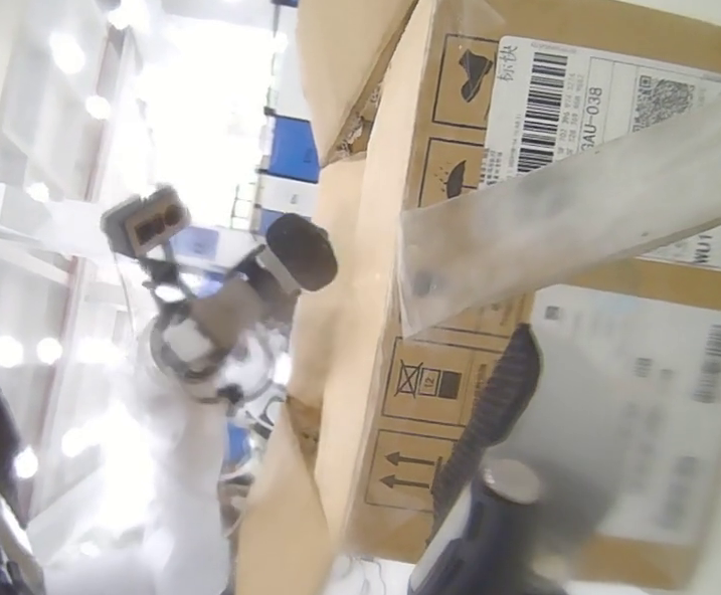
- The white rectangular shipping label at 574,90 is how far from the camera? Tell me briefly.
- Estimated at 204 mm.
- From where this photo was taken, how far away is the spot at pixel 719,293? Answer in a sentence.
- I'd estimate 223 mm.
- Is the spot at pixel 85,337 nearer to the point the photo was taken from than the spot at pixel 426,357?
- no
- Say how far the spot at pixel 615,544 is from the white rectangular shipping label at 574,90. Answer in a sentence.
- That's roughly 188 mm.
